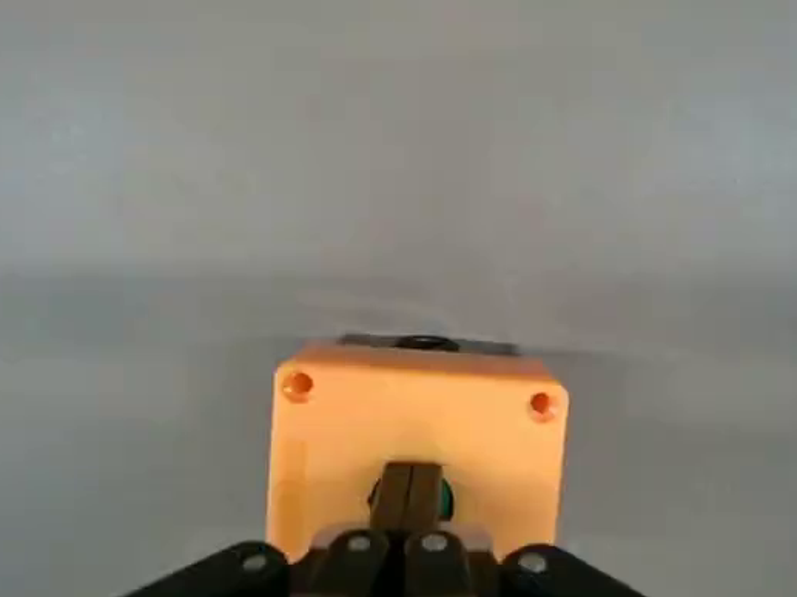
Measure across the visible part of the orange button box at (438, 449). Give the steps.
True span ≈ 8.1 cm
Edge pixels: (269, 444), (564, 454)
Span in pixels = √((564 - 269)² + (454 - 444)²) = 295 px
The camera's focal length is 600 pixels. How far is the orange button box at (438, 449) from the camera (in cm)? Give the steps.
Depth = focal length · true span / span in pixels = 600 · 8.1 / 295 = 16.5 cm
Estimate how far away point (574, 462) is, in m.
0.230
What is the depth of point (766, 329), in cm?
22.4
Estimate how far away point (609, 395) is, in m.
0.227
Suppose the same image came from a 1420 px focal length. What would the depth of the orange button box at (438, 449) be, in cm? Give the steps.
Depth = focal length · true span / span in pixels = 1420 · 8.1 / 295 = 39.0 cm
